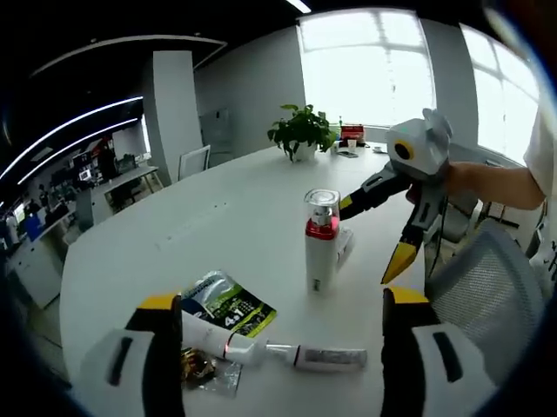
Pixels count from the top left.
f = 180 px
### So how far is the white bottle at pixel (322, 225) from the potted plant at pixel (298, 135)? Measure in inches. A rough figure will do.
Estimated: 32 in.

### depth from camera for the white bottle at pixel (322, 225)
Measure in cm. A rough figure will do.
The camera is 21 cm from the white bottle at pixel (322, 225).

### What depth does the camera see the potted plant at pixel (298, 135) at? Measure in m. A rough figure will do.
Roughly 0.91 m from the viewpoint.

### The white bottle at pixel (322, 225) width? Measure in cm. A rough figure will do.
Roughly 4 cm.

